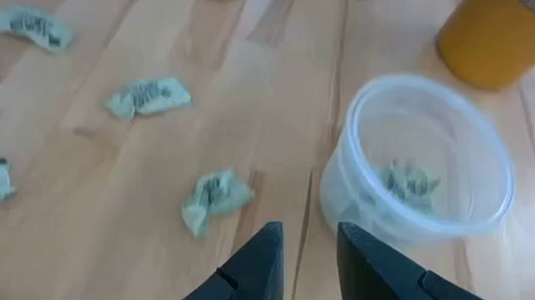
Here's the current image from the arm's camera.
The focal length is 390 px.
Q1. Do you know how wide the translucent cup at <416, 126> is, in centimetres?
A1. 10.5

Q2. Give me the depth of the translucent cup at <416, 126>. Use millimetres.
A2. 270

